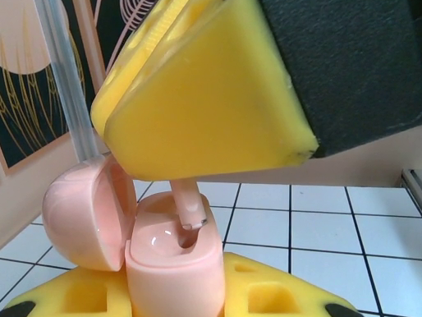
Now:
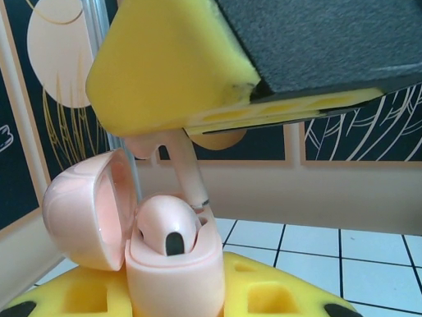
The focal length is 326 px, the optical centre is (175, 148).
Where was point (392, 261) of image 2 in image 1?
[335, 210]
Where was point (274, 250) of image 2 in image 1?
[230, 207]
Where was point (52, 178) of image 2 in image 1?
[3, 149]
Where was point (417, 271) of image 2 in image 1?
[355, 217]
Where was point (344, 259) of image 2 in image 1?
[293, 211]
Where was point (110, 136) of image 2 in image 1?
[64, 104]
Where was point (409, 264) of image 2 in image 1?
[349, 212]
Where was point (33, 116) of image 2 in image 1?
out of view
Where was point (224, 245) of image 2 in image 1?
hidden
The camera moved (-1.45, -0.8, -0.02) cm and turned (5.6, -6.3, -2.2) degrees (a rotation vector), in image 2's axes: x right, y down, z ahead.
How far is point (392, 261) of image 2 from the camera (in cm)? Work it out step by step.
In image 1: (335, 210)
Lens distortion: small
Without the rotation = (335, 210) rotated by (-5.6, 6.3, 2.2) degrees = (384, 256)
Shift in x = 384 - 392 = -8 px, too small to triangulate
Depth by eye ≈ 50.9 cm
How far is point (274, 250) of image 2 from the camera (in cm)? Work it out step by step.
In image 1: (230, 207)
Lens distortion: small
Without the rotation = (230, 207) rotated by (-5.6, 6.3, 2.2) degrees = (266, 245)
Shift in x = 266 - 274 = -8 px, too small to triangulate
Depth by eye ≈ 58.3 cm
